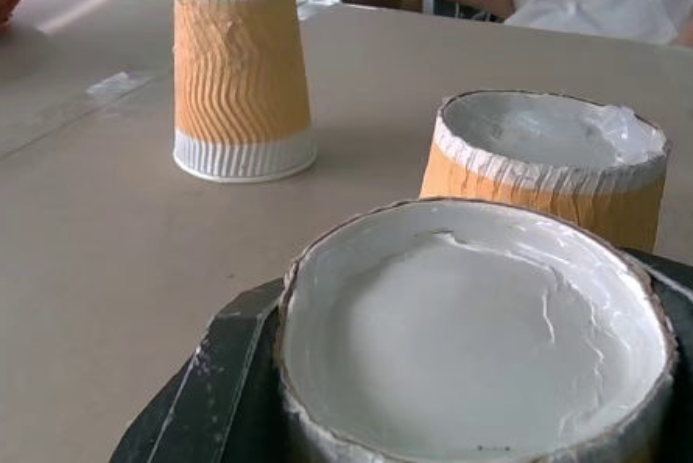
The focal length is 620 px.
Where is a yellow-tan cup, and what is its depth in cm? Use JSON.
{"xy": [580, 161], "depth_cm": 13.7}
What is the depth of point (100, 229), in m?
0.246
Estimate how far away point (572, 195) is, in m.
0.126
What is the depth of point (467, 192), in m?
0.135
